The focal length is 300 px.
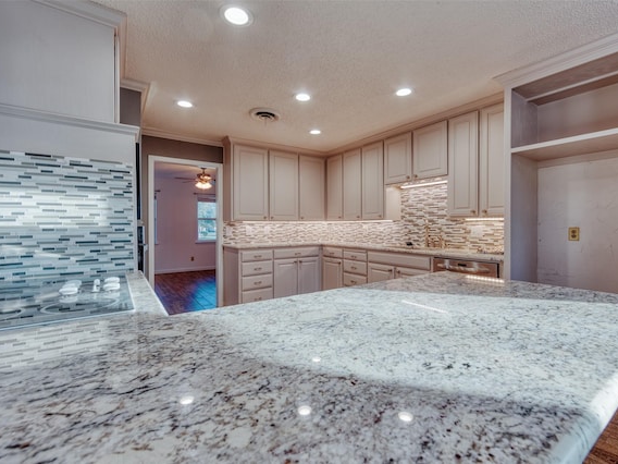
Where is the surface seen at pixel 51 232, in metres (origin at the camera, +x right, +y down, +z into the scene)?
(-1.21, 0.00, 1.48)

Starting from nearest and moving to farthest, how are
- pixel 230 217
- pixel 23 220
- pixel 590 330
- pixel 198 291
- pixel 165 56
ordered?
pixel 590 330
pixel 23 220
pixel 165 56
pixel 230 217
pixel 198 291

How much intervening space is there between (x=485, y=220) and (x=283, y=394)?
314 cm

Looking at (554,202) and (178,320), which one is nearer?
(178,320)

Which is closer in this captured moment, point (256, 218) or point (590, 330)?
point (590, 330)

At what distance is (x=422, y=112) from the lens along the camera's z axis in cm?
304

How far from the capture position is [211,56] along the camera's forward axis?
208cm

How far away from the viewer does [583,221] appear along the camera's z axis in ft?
7.56

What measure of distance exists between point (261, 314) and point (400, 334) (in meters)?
0.39

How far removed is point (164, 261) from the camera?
311 inches

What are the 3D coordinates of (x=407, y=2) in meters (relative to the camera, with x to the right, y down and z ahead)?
(0.51, -1.18, 1.55)

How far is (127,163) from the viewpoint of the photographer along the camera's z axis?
65.9 inches

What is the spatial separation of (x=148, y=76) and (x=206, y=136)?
5.20ft

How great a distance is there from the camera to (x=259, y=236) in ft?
14.7

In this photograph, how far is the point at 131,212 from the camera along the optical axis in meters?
1.74

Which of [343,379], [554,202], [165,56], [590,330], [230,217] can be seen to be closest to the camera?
[343,379]

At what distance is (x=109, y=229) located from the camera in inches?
64.8

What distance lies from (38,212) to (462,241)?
342 cm

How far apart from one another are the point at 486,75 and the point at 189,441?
2.84 metres

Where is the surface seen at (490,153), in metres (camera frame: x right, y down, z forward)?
(1.64, -0.71, 2.69)

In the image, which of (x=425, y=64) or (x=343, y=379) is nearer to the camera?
(x=343, y=379)

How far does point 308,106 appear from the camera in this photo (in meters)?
2.92

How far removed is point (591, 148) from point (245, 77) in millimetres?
2640
